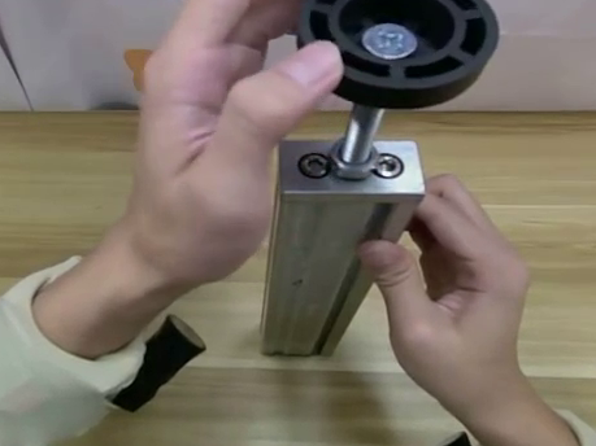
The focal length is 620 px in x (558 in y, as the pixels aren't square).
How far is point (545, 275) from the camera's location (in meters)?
0.59

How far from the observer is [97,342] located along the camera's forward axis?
0.24 meters

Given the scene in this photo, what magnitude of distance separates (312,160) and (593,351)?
40.1cm

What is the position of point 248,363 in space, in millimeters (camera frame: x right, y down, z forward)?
(-43, 129, 537)

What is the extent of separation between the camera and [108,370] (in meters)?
0.24

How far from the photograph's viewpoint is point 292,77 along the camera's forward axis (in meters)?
0.17

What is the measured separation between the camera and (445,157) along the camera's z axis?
0.65 metres

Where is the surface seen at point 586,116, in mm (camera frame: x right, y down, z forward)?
(292, -123, 683)

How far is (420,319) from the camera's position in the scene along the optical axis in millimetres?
314

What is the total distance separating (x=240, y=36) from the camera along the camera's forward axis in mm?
204

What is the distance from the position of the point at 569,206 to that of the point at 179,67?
54.1 cm

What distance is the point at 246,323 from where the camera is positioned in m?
0.56

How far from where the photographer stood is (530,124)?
26.58 inches

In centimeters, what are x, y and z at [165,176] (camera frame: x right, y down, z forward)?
(-4.1, -1.6, 18.9)
